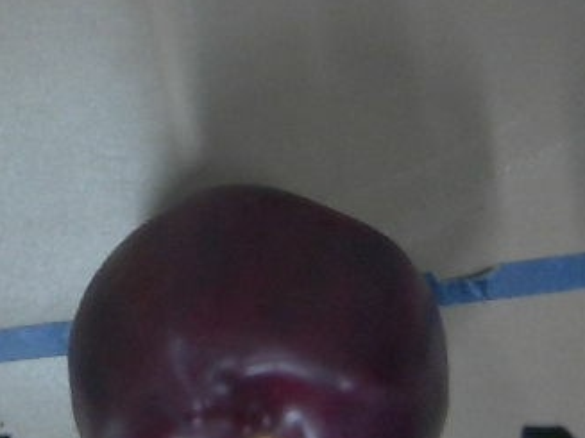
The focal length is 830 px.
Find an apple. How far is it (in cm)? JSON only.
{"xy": [258, 351], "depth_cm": 14.6}
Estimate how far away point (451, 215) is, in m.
0.205
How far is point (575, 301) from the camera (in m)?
0.208
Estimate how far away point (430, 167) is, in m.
0.203
